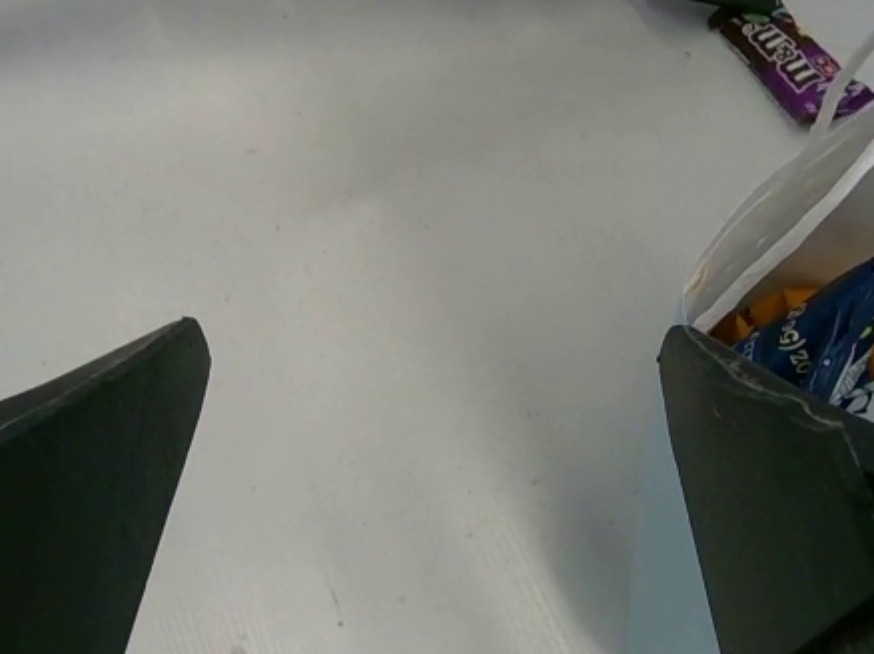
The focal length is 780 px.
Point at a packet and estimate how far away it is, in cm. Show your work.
Position in the image: (817, 345)
Edges: (818, 291), (867, 364)
Span in pixels = sqrt((867 - 818)^2 + (364 - 291)^2) = 88 px
Physical span: about 3.2 cm
Depth = focal length * physical span / span in pixels = 780 * 3.2 / 88 = 28.4 cm
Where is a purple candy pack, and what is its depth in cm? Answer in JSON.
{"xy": [791, 64], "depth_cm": 55.7}
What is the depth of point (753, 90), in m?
0.574
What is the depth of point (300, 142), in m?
0.556
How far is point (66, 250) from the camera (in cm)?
51.8
